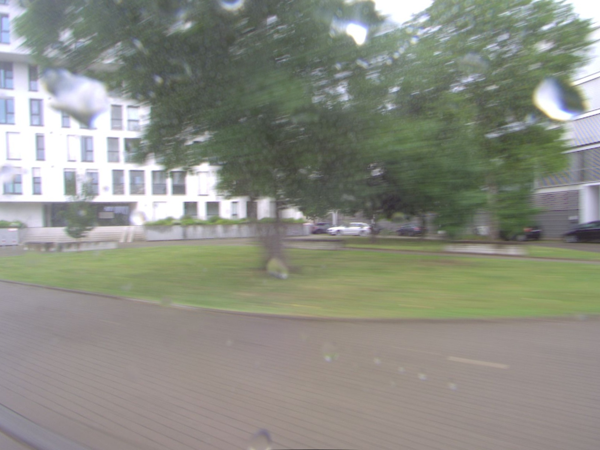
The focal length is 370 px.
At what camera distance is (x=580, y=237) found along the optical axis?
2354 centimetres

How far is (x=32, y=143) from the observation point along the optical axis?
3349 cm

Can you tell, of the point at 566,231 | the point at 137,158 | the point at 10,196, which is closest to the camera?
the point at 137,158

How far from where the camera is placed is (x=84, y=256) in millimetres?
16370

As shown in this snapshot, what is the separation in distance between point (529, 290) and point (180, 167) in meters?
11.4

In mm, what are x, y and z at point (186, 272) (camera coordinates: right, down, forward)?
(-3112, 1255, 10166)

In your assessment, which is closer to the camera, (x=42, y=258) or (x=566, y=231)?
(x=42, y=258)

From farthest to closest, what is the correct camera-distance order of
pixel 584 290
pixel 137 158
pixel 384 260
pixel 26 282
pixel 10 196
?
pixel 10 196 > pixel 384 260 > pixel 26 282 > pixel 137 158 > pixel 584 290

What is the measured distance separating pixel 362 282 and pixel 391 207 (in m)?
17.2

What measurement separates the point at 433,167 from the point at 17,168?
120ft

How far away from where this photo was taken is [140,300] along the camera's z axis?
266 inches

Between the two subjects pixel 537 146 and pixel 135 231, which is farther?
pixel 135 231

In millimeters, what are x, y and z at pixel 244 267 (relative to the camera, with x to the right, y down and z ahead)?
(-1607, 1192, 10761)

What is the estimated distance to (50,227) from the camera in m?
32.6

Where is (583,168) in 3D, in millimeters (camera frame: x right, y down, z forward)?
(21995, -4211, 27951)

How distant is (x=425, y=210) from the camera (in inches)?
478

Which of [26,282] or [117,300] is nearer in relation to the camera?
[117,300]

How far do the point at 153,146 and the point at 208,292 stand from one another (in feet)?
10.6

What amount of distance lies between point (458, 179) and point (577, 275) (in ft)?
12.1

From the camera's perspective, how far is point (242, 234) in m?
35.3

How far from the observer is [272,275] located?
9.54 metres

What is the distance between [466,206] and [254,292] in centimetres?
660

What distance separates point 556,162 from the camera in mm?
19465
